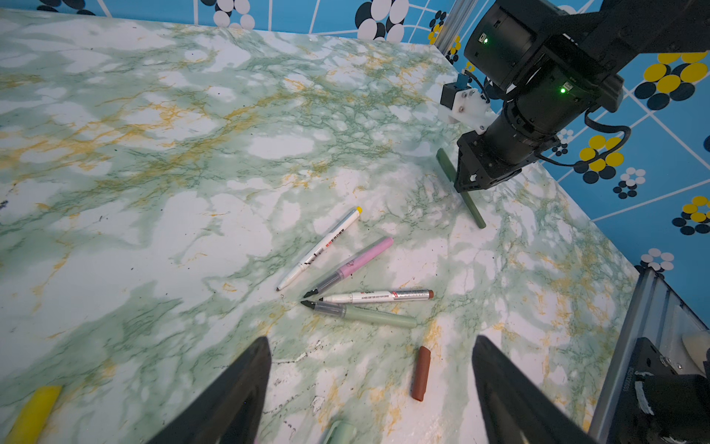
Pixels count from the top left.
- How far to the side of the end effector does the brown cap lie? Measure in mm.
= 52 right
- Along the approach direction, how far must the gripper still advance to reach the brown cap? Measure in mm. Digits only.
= 83
